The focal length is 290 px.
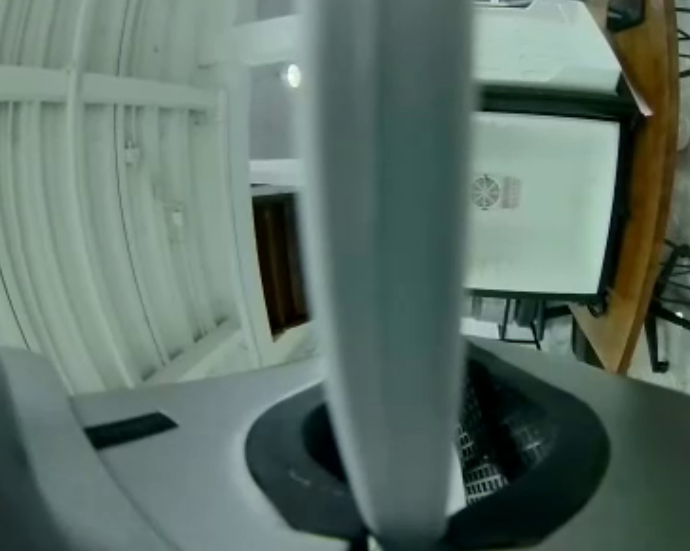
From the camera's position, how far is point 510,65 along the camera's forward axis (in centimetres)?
36.3

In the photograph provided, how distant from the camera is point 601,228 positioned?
42.0 centimetres

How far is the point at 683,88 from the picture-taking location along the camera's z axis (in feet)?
1.643

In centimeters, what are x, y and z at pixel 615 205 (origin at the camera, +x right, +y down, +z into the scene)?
(51.9, -10.6, 38.7)

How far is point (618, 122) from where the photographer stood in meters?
0.315

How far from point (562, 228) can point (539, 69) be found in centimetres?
32.5

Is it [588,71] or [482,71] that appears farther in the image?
[482,71]

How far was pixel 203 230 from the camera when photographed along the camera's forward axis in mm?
2030

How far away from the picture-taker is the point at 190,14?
1.328 metres

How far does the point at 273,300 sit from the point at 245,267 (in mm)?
535

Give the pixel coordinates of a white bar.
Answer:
(385, 127)

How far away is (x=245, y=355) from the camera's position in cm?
236.8

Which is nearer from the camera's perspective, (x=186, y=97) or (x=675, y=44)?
(x=675, y=44)

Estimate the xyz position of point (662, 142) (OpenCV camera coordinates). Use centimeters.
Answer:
(51.5, -18.6, 24.8)

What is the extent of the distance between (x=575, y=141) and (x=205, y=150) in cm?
202.0

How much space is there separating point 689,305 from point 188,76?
3.045 meters

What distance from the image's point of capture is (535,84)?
1.104 ft

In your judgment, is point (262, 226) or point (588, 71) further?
point (262, 226)
